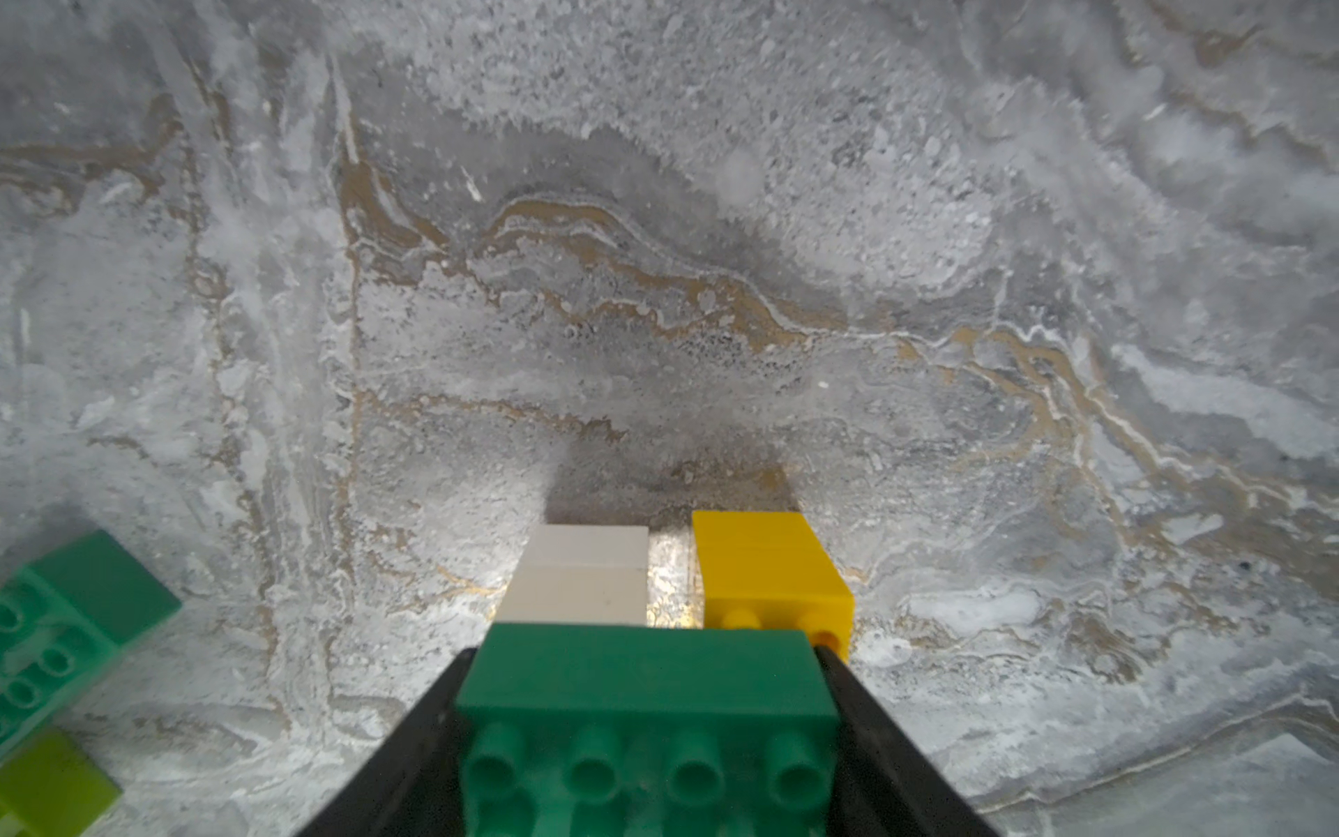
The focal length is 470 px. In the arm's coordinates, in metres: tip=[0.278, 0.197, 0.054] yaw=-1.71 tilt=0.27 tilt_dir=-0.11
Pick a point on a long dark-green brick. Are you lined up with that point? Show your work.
Long dark-green brick: pixel (646, 724)
Where the gripper would land: (652, 676)
Offset right in the picture ≈ -0.001 m
Offset up in the picture ≈ 0.011 m (measured parallel to the ground, though from here the point appears below the landing spot)
Picture right, in the arm's axes = (cos(yaw), sin(yaw)) = (cos(-1.71), sin(-1.71)) = (-0.139, -0.990)
Picture up, in the arm's axes = (-sin(yaw), cos(yaw)) = (0.990, -0.139)
Move = offset right · picture right + offset up · picture up = -0.001 · (-0.139, -0.990) + 0.011 · (0.990, -0.139) = (0.011, -0.001) m
Goal = tip + move = (0.278, 0.197) + (0.011, -0.001) = (0.289, 0.196) m
Length of the move = √(0.011² + (-0.001)²) = 0.011 m
Lined up (within 0.02 m)? 0.011 < 0.02, so yes
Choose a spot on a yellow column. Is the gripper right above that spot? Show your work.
Yellow column: pixel (768, 572)
Where the gripper would land: (652, 676)
Offset right in the picture ≈ 0.025 m
Offset up in the picture ≈ 0.016 m
Picture right, in the arm's axes = (cos(yaw), sin(yaw)) = (cos(-1.71), sin(-1.71)) = (-0.139, -0.990)
Picture up, in the arm's axes = (-sin(yaw), cos(yaw)) = (0.990, -0.139)
Move = offset right · picture right + offset up · picture up = 0.025 · (-0.139, -0.990) + 0.016 · (0.990, -0.139) = (0.012, -0.027) m
Goal = tip + move = (0.278, 0.197) + (0.012, -0.027) = (0.290, 0.170) m
Length of the move = √(0.012² + (-0.027)²) = 0.030 m
Lined up (within 0.02 m)? 0.030 ≥ 0.02, so no
